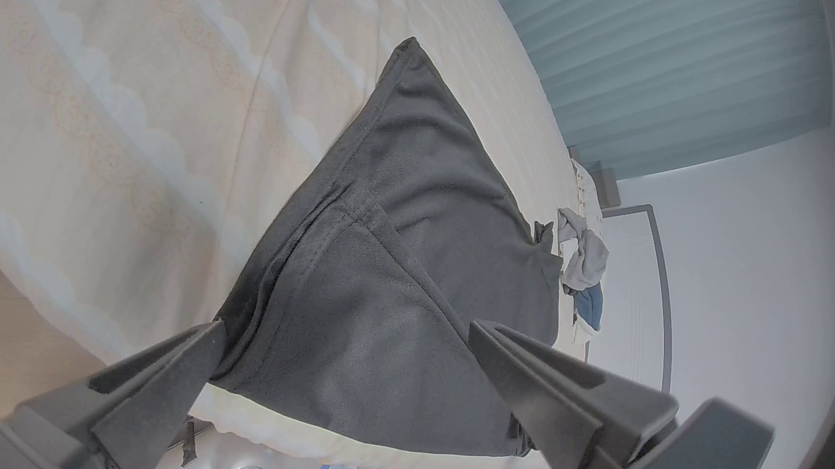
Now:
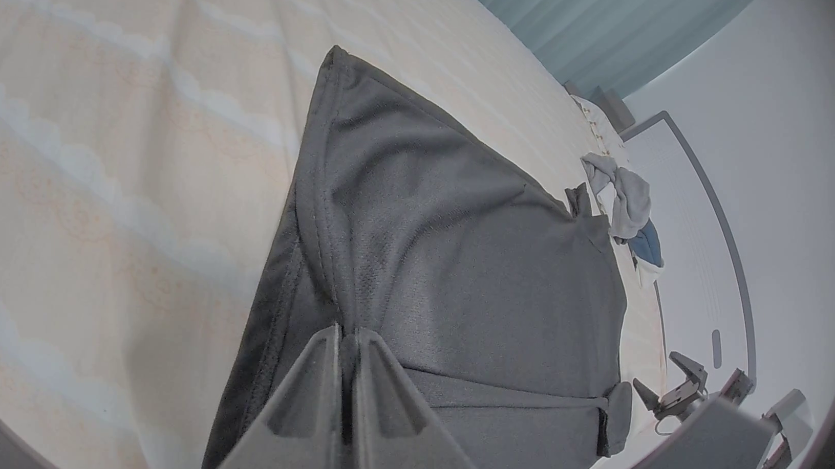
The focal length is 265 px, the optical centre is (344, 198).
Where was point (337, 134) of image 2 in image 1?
[396, 94]
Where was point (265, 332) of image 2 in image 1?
[328, 190]
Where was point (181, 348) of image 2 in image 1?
[274, 178]
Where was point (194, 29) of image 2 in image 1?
out of view
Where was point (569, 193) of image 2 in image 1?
[537, 225]
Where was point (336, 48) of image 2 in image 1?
[412, 39]
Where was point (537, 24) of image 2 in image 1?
[565, 85]
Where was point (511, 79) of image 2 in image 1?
[523, 119]
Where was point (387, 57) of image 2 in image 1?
[438, 60]
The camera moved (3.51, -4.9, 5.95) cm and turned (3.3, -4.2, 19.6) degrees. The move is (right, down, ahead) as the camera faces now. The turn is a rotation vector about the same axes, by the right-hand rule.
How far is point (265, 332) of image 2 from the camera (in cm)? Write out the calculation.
In image 1: (328, 190)
Lens distortion: too large to triangulate
Estimated depth ≈ 9.9 cm
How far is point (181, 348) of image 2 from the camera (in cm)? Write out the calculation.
In image 1: (274, 178)
Lens distortion: too large to triangulate
Estimated depth ≈ 8.4 cm
